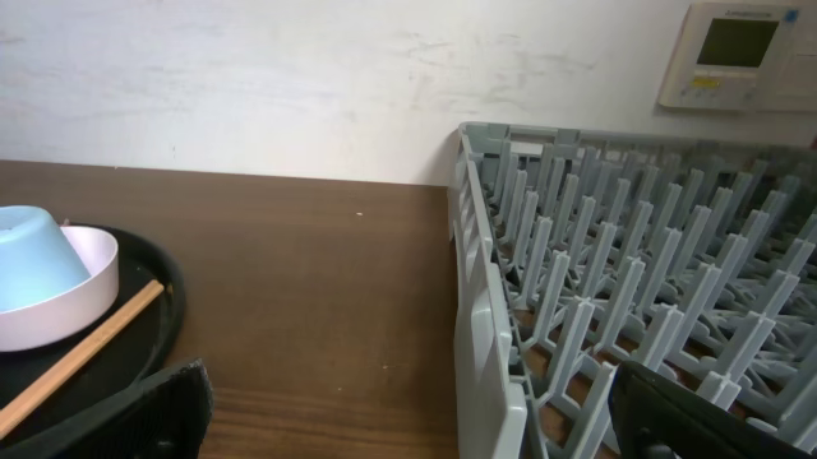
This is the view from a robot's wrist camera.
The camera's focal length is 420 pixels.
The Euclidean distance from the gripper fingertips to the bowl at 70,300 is 12.8 inches.
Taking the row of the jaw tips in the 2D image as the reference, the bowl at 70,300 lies above it.
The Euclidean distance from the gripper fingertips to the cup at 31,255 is 13.2 inches.
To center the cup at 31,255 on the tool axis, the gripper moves 10.6 inches to the left and 2.7 inches down.
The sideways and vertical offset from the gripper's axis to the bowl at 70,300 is 9.8 inches to the left and 4.1 inches down.
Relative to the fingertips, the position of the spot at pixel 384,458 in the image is lower.
